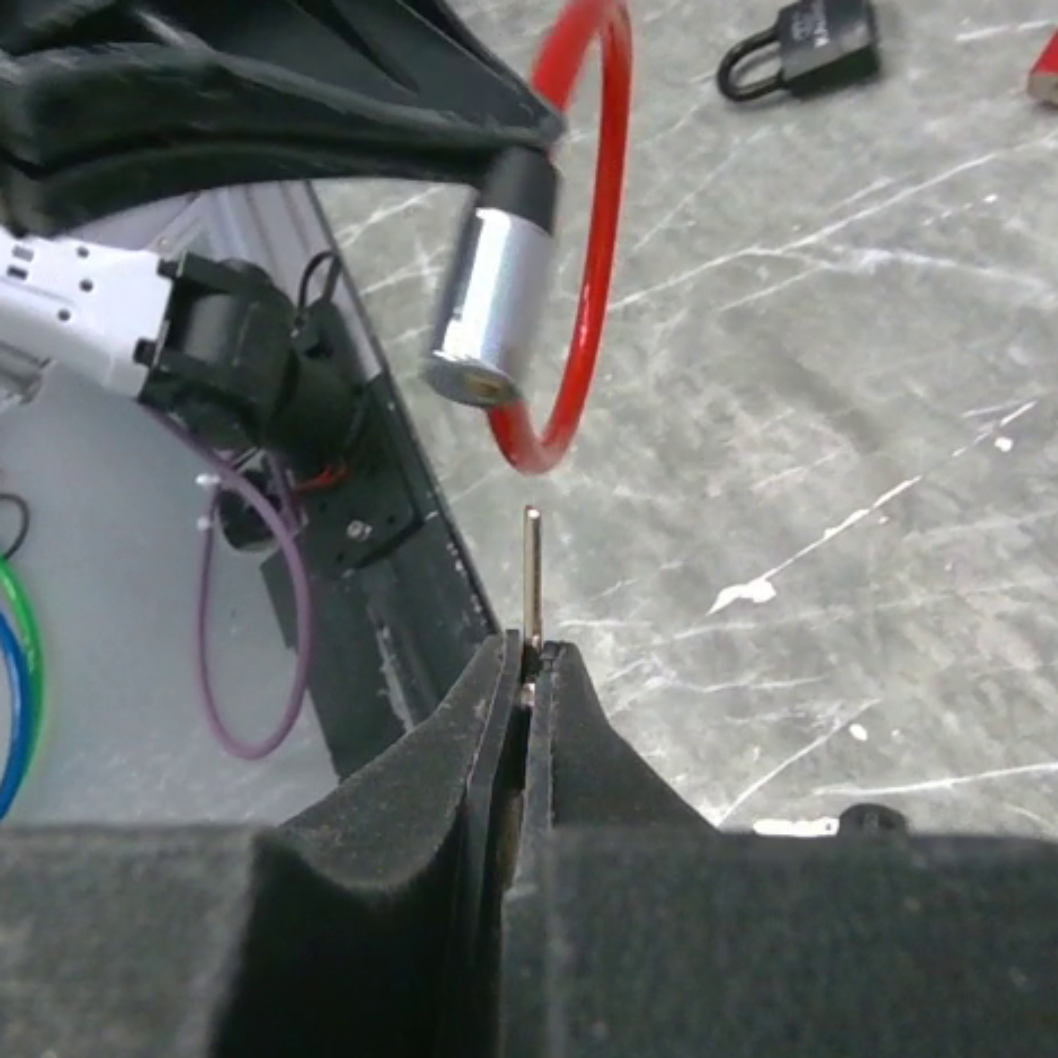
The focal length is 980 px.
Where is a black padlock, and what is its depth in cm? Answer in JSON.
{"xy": [829, 50], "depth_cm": 51.1}
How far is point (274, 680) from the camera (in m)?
0.586
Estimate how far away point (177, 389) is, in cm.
49.8
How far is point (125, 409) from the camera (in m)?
0.739
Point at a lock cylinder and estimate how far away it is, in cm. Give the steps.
Position in the image: (495, 287)
Edges: (464, 401), (534, 152)
Size in pixels = √((534 − 464)² + (401 − 152)²) = 259 px
True size ≈ 6.4 cm
Depth = focal length × true size ÷ size in pixels = 980 × 6.4 ÷ 259 = 24.2 cm
